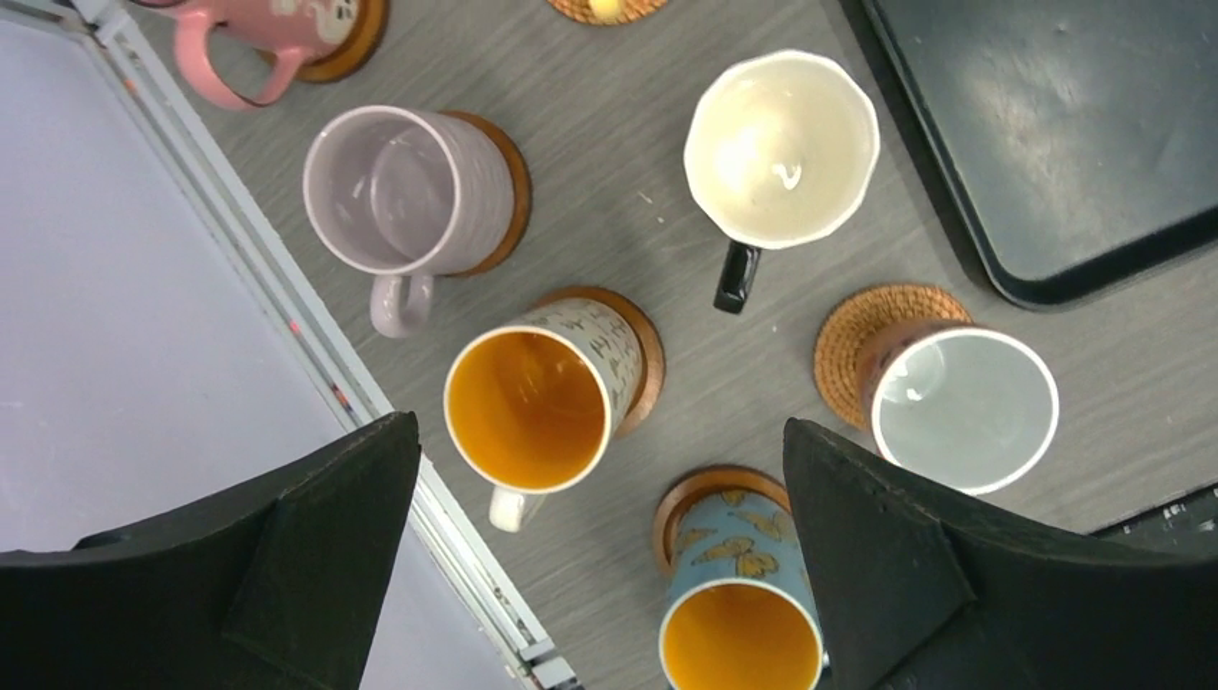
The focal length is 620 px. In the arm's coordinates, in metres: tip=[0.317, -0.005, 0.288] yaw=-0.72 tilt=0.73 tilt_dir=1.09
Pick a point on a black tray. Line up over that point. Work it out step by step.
Black tray: at (1063, 86)
Where the gripper would land: (687, 309)
Gap right in the picture ~ 0.208 m
Gap up in the picture ~ 0.132 m
Picture right, in the arm's axes = (cos(yaw), sin(yaw)) = (cos(-0.72), sin(-0.72)) = (0.752, -0.659)
Picture up, in the arm's axes = (-sin(yaw), cos(yaw)) = (0.659, 0.752)
Move = gap right * picture right + gap up * picture up = 0.208 * (0.752, -0.659) + 0.132 * (0.659, 0.752) = (0.243, -0.038) m
Goal = tip + move = (0.317, -0.005) + (0.243, -0.038) = (0.560, -0.043) m
Distance to move = sqrt(0.243**2 + (-0.038)**2) = 0.246 m
Lined up already (within 0.02 m)? 0.246 >= 0.02, so no
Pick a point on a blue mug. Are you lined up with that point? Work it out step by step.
Blue mug: at (741, 624)
Where the gripper would land: (687, 309)
Gap right in the picture ~ 0.042 m
Gap up in the picture ~ -0.176 m
Picture right, in the arm's axes = (cos(yaw), sin(yaw)) = (cos(-0.72), sin(-0.72)) = (0.752, -0.659)
Picture up, in the arm's axes = (-sin(yaw), cos(yaw)) = (0.659, 0.752)
Move = gap right * picture right + gap up * picture up = 0.042 * (0.752, -0.659) + (-0.176) * (0.659, 0.752) = (-0.084, -0.160) m
Goal = tip + move = (0.317, -0.005) + (-0.084, -0.160) = (0.233, -0.165) m
Distance to move = sqrt((-0.084)**2 + (-0.160)**2) = 0.181 m
Lined up (within 0.02 m)? 0.181 >= 0.02, so no
